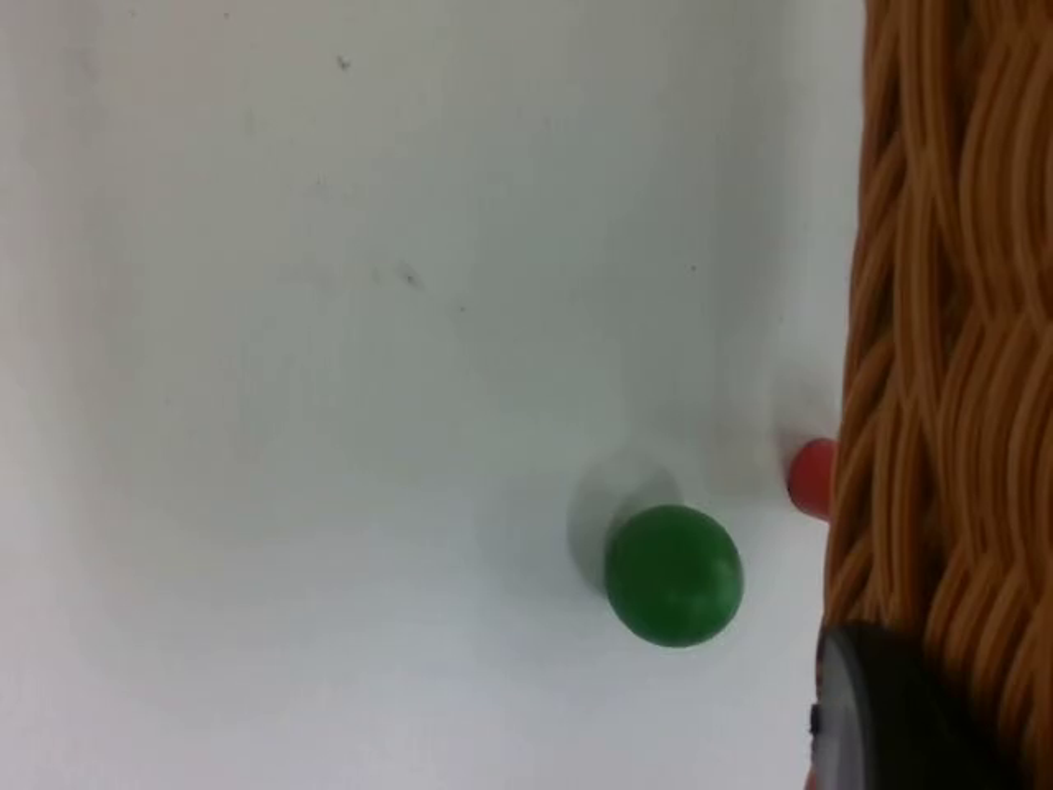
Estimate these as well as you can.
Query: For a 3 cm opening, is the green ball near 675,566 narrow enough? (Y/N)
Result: N
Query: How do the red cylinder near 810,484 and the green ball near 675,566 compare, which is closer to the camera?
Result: the green ball
